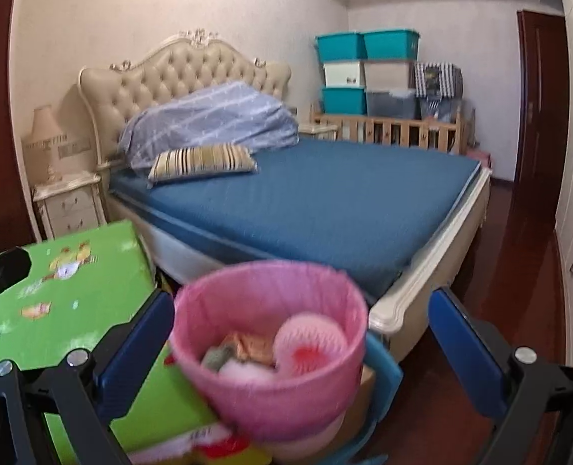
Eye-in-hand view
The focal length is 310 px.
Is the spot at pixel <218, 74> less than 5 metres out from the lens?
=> Yes
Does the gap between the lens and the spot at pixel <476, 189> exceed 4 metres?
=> No
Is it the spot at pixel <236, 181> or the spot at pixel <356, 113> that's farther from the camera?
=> The spot at pixel <356, 113>
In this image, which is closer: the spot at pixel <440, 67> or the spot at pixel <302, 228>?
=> The spot at pixel <302, 228>
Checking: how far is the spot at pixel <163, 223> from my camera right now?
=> 1.34 metres
